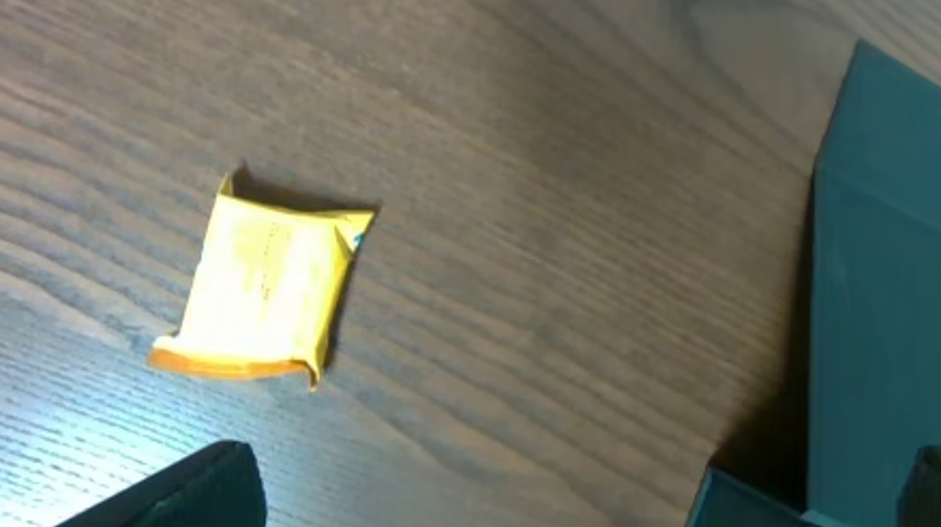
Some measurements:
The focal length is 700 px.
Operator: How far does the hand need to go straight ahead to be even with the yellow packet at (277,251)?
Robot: roughly 170 mm
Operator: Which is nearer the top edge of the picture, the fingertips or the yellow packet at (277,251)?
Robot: the yellow packet at (277,251)
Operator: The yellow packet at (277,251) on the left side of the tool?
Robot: yes
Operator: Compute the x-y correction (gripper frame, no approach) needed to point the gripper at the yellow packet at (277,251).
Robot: 116 mm left and 53 mm down
